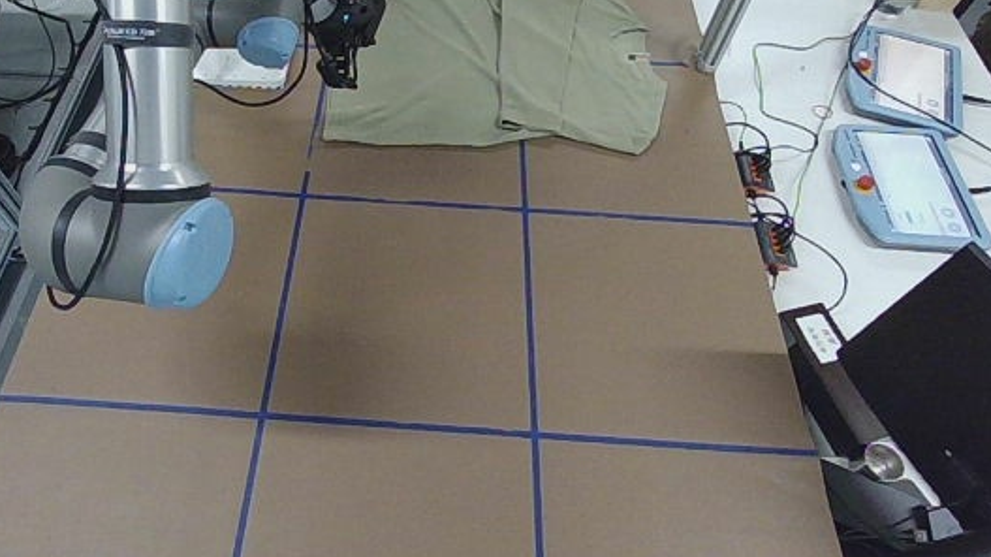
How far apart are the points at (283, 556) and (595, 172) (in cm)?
83.2
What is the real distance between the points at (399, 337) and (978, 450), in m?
0.748
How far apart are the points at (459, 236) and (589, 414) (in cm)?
35.9
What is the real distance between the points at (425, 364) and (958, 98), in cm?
134.2
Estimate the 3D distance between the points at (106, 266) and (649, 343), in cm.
80.8
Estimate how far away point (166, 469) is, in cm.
97.7
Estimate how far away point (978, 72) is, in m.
1.596
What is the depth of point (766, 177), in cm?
137.1
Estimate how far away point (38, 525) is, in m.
0.934
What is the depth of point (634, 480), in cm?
97.1
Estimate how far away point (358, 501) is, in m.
0.954
